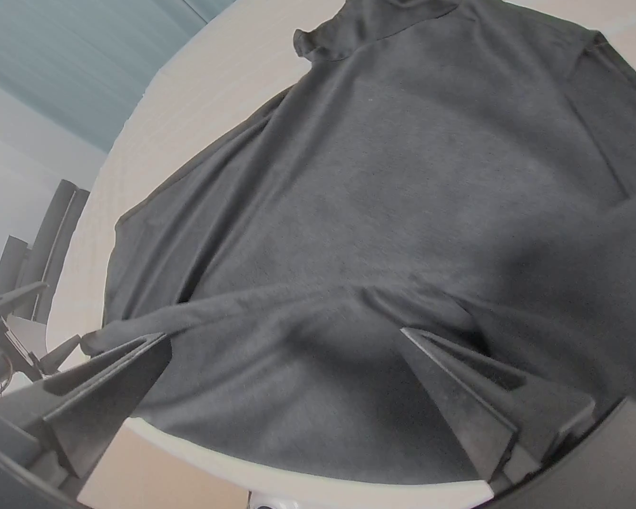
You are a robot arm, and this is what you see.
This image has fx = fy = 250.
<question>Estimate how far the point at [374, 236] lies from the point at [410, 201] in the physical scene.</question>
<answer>2.7 cm</answer>
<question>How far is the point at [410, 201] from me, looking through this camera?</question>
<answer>12.7 cm</answer>
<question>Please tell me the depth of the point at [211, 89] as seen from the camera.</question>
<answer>35.2 cm</answer>
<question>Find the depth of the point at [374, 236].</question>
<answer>13.3 cm</answer>
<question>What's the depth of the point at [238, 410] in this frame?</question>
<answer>13.8 cm</answer>
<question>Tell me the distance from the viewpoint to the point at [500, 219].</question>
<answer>10.4 cm</answer>
